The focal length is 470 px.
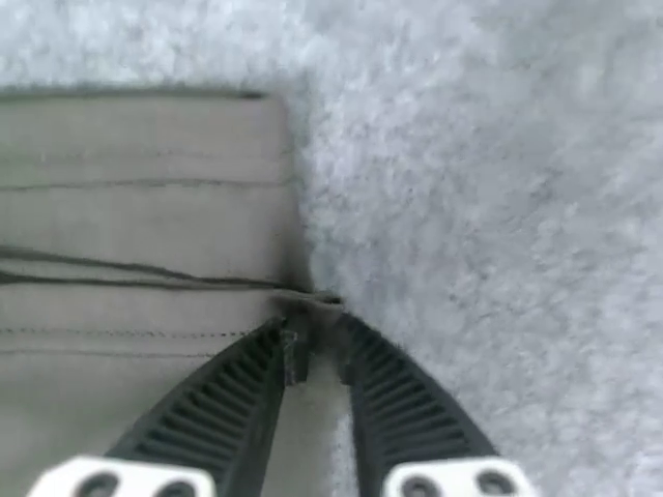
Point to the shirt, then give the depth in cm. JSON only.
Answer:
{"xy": [134, 238], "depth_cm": 11.1}

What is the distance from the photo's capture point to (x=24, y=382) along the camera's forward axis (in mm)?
118

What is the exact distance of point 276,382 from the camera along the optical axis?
10.9 cm

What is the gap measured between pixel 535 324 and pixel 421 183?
0.171 ft

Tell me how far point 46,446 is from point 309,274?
8.2cm

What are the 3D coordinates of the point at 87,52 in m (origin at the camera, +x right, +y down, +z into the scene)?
(-0.058, -0.045, 0.106)

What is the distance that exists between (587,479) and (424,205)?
0.10m

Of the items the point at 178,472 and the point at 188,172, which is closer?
the point at 178,472

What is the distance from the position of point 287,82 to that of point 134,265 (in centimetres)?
5.7

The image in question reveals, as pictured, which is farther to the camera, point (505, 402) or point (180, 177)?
point (505, 402)

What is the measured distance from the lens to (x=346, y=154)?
11.6 centimetres

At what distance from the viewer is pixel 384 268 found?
124 mm

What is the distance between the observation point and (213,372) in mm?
101

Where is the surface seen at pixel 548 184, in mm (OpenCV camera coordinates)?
(54, -17, 122)

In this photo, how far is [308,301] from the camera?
11.9cm

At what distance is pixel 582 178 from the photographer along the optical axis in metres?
0.12

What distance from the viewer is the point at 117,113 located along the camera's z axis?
0.355ft

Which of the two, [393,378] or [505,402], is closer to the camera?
[393,378]
